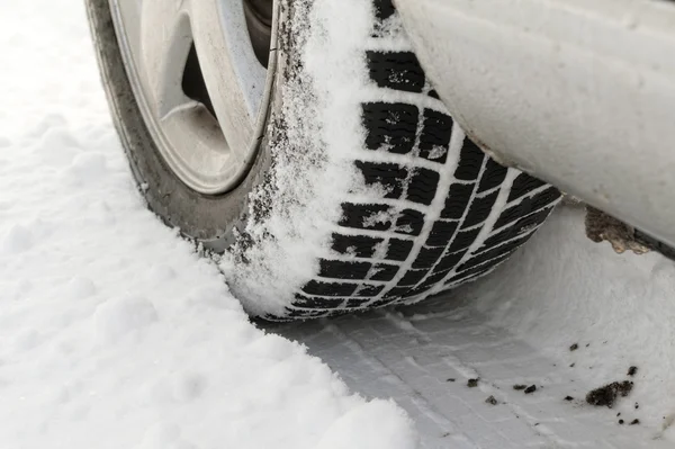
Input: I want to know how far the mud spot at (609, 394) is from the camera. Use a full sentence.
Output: The camera is separated from the mud spot at (609, 394) by 100.8 centimetres.
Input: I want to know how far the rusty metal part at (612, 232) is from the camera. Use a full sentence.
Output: The camera is separated from the rusty metal part at (612, 232) by 88.5 centimetres.
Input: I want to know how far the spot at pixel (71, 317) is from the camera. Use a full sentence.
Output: The camera is separated from the spot at pixel (71, 317) by 101.2 centimetres.
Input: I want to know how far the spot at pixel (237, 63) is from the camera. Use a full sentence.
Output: The camera is separated from the spot at pixel (237, 63) by 100.9 centimetres.
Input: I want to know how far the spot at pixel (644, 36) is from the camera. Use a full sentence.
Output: The camera is separated from the spot at pixel (644, 36) by 65.1 centimetres.
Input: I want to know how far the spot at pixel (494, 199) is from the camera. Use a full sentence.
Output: The camera is separated from the spot at pixel (494, 199) by 91.8 centimetres.
